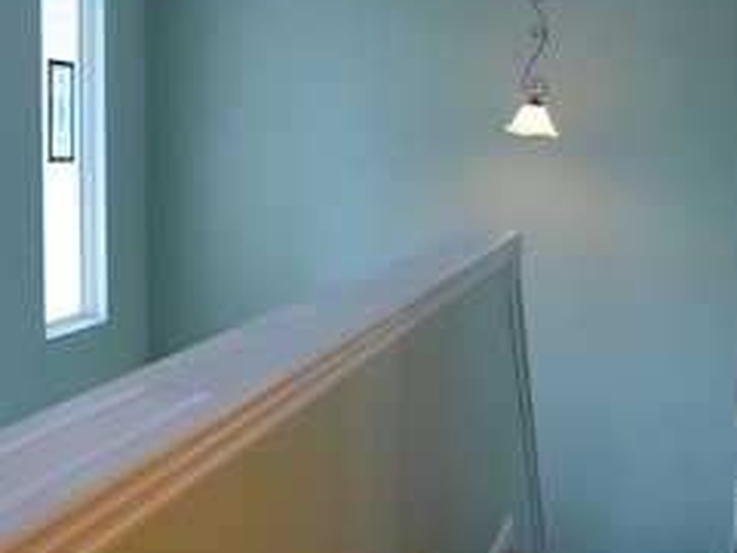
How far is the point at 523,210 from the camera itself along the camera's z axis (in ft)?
22.2

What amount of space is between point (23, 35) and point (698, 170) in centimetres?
287

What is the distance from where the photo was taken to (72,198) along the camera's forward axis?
20.9 ft

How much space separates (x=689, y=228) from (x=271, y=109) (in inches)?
75.5

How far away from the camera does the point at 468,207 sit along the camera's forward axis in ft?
22.3

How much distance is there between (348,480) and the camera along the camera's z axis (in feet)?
7.55

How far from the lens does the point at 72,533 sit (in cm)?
124

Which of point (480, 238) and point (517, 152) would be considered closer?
point (480, 238)

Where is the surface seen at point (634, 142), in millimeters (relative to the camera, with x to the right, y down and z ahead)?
(1164, -587, 6641)

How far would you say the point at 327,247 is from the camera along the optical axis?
6886mm

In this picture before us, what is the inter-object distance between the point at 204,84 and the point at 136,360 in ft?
4.10

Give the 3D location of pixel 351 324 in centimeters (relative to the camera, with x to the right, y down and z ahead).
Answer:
(-2, 7, 233)

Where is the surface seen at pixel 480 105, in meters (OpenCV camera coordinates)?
(0.50, -0.75, 6.77)

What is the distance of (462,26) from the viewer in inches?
265

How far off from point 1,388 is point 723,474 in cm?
315

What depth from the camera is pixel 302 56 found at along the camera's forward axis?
683cm

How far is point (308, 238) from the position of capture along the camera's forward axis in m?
6.89

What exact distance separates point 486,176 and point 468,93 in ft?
1.22

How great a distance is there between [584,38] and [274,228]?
5.28ft

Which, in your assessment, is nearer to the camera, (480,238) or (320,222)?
(480,238)
